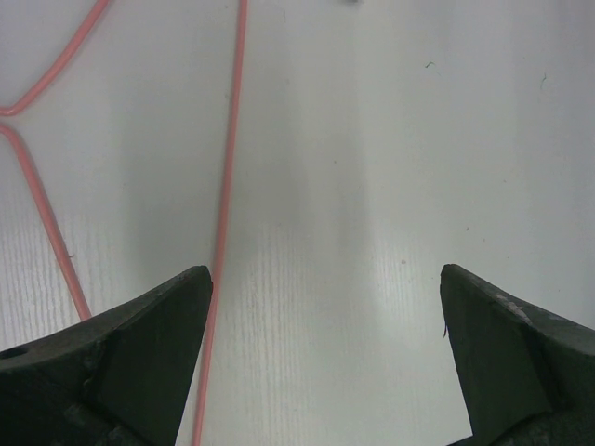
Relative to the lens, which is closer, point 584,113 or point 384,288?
point 384,288

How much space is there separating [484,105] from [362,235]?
0.165 metres

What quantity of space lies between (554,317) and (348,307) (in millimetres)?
197

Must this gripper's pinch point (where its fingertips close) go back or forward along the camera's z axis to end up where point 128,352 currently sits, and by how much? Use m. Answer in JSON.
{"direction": "back", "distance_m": 0.058}

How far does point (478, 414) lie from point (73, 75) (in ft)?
0.815

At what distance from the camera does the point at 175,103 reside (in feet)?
0.805

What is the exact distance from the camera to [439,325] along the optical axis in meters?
0.310

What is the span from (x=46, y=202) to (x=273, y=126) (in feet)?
0.444

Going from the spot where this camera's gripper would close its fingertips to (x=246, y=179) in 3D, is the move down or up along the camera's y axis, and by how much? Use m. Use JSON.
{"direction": "up", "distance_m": 0.047}

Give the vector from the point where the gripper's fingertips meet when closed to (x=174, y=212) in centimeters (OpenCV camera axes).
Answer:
(-8.2, -2.5, 9.5)

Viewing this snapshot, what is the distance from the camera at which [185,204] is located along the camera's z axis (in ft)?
0.807

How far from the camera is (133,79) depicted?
0.780 ft

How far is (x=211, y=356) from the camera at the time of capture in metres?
0.249

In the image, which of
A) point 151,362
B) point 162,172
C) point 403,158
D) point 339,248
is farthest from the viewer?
point 403,158

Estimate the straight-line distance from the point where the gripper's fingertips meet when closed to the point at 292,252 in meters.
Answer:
0.121

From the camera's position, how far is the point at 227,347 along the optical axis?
9.94 inches

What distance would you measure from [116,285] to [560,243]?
1.231 ft

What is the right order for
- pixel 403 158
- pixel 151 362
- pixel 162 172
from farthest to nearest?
pixel 403 158 → pixel 162 172 → pixel 151 362

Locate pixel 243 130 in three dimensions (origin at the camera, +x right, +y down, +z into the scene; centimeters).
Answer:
(-3.4, -5.9, 25.9)

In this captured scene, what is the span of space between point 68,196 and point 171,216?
0.053 meters

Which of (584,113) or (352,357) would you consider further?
(584,113)

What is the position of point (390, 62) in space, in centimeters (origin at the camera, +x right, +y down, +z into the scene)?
(7.0, -12.2, 30.0)

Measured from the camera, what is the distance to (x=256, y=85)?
263mm

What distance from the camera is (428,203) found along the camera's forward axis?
30.9 cm

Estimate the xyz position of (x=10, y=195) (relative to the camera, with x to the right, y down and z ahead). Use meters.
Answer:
(-0.146, -0.014, 0.216)

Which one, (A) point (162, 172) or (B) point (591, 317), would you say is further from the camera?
(B) point (591, 317)

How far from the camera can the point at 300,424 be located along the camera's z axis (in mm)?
268
